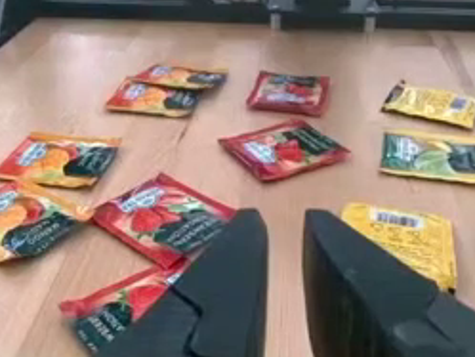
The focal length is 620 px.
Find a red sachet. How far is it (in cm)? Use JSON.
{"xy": [283, 94], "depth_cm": 54.3}
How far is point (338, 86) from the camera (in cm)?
57.2
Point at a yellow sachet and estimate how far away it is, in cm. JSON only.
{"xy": [428, 104], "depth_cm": 52.8}
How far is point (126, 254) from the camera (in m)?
0.357
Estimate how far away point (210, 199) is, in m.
0.404
